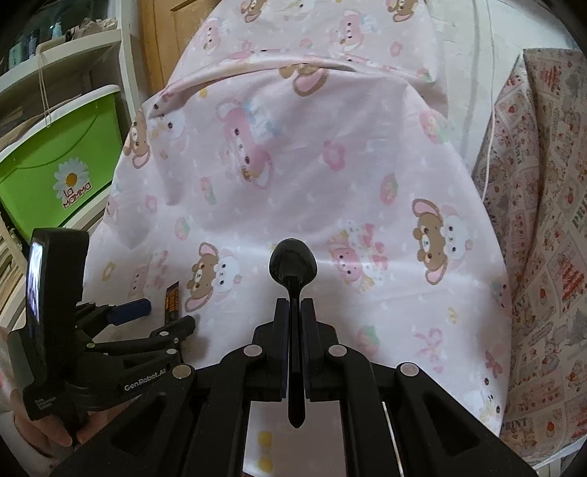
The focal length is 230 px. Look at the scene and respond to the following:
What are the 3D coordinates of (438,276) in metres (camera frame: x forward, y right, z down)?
(0.220, 0.161, 0.042)

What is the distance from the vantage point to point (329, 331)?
0.303 ft

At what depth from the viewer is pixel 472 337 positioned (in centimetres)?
16.0

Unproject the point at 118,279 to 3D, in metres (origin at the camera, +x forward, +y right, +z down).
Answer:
(0.253, -0.246, 0.055)

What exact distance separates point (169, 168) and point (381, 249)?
26.3 centimetres

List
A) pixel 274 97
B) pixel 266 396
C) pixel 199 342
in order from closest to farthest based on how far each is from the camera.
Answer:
pixel 266 396
pixel 274 97
pixel 199 342

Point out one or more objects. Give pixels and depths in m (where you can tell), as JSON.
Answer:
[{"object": "black spoon", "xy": [293, 266], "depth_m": 0.139}, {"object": "green box", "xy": [57, 168]}]

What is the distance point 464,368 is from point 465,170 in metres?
0.19

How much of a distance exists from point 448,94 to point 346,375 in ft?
1.23

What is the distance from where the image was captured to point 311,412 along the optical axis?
13.7 centimetres

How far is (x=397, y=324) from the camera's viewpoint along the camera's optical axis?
188mm

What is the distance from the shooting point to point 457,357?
150 millimetres

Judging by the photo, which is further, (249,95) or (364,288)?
(364,288)

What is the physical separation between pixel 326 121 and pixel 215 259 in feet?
0.65

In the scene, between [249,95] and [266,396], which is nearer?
[266,396]

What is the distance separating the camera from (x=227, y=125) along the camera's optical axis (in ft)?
0.62

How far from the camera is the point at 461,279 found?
0.21 meters

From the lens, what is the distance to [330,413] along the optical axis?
0.444 ft
